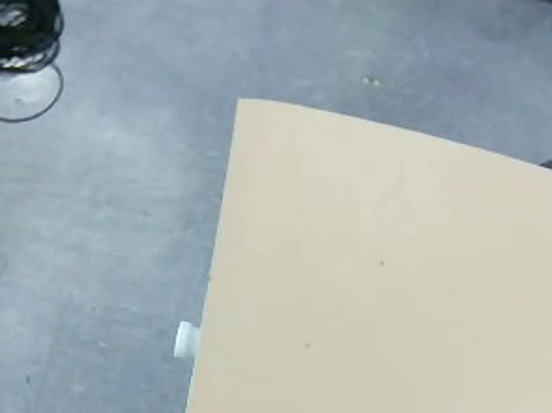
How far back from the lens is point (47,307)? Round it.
141 centimetres

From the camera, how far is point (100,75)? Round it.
182 centimetres

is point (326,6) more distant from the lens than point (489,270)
yes

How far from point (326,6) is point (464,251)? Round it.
174 centimetres

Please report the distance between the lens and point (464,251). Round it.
55 centimetres

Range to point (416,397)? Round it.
47 centimetres

